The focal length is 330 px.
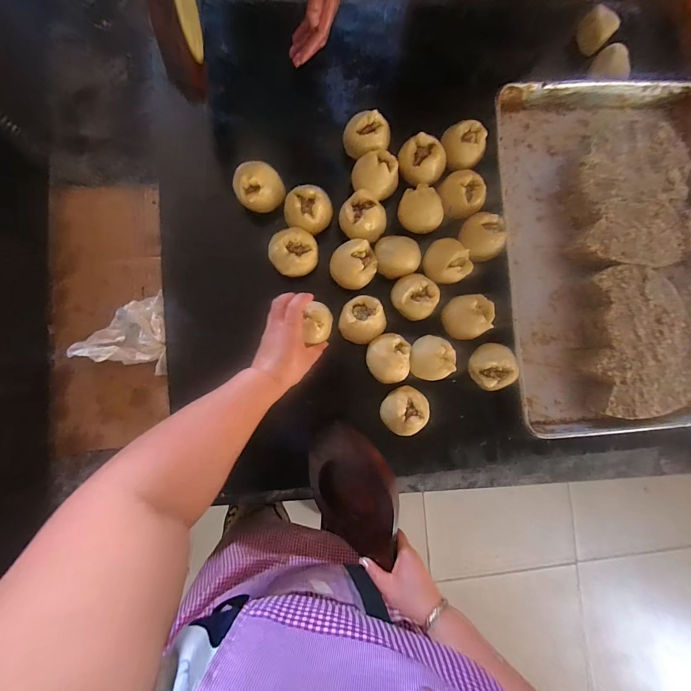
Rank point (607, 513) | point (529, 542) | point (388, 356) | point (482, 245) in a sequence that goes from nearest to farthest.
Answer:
point (388, 356)
point (482, 245)
point (529, 542)
point (607, 513)

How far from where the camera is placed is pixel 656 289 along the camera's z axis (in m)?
0.569

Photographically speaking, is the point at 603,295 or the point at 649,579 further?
the point at 649,579

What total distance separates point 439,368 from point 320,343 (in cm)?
19.0

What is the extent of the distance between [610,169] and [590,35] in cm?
24.8

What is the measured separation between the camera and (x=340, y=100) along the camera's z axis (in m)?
0.586

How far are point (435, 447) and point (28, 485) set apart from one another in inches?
25.53

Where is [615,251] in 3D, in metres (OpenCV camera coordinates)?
(0.456, -0.158, 0.559)

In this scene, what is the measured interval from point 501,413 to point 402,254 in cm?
33.5

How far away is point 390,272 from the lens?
548 millimetres

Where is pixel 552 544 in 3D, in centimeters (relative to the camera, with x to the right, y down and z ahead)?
(82.7, 79.4, 132.2)

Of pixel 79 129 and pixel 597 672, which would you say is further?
pixel 597 672

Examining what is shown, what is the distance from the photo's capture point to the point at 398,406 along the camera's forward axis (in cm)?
51.2

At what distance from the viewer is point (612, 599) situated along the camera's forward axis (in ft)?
4.719

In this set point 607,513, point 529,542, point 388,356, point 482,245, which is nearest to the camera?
point 388,356

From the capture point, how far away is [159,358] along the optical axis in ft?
1.738

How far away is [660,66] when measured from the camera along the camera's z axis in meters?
0.682

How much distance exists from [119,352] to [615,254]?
0.817 meters

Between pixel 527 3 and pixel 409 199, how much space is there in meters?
0.586

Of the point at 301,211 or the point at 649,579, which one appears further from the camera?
the point at 649,579

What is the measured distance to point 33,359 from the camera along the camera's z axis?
536 mm

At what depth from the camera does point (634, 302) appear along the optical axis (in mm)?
568

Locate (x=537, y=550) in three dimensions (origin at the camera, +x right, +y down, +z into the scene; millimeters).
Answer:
(768, 822, 1325)
